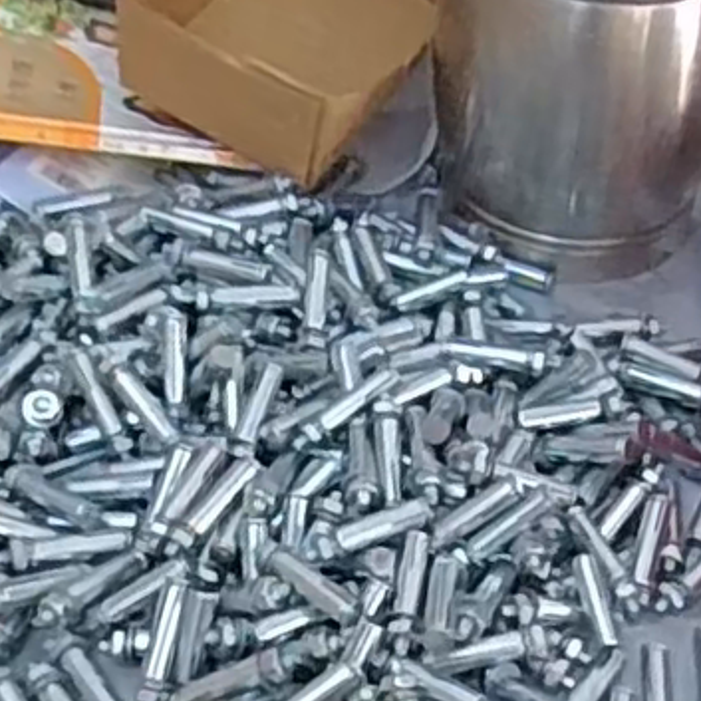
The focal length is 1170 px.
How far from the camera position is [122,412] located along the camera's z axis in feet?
1.784

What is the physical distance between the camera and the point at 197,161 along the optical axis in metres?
0.685

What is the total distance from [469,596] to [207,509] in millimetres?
117

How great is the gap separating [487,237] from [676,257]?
0.113 m

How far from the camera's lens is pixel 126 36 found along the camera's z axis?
0.655 m

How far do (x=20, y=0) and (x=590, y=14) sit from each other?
352 millimetres

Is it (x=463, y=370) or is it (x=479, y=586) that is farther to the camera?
(x=463, y=370)

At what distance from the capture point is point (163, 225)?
62.9cm

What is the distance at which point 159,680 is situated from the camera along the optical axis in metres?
0.456

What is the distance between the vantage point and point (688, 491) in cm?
52.4

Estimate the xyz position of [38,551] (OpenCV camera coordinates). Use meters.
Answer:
(-0.130, 0.084, 0.495)

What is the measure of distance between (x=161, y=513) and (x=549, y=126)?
28.6 cm

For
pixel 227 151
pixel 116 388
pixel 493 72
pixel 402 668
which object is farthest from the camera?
pixel 227 151

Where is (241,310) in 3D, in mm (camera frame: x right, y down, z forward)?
(-53, -19, 582)

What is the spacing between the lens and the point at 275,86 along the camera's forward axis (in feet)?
2.055

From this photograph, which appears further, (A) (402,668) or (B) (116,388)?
(B) (116,388)

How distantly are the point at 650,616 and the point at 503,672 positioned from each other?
7.6 cm

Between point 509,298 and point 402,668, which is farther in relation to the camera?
point 509,298

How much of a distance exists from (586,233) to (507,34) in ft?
0.384

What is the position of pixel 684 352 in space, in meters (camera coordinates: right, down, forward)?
(0.174, 0.001, 0.596)

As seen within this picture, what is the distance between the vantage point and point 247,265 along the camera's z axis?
1.934 feet

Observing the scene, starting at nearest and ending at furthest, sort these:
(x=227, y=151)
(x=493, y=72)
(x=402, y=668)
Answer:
(x=402, y=668) < (x=493, y=72) < (x=227, y=151)

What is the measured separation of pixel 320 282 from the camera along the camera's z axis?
578 millimetres
